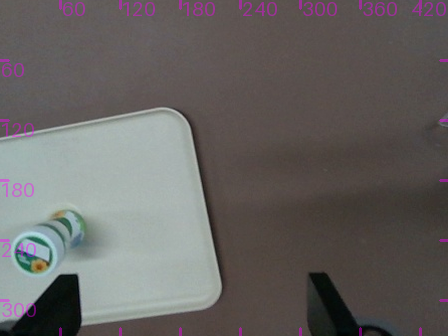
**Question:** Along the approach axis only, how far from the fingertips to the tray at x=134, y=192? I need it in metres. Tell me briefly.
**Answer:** The tray at x=134, y=192 is 0.338 meters ahead.

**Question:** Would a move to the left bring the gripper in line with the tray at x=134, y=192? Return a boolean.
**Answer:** true

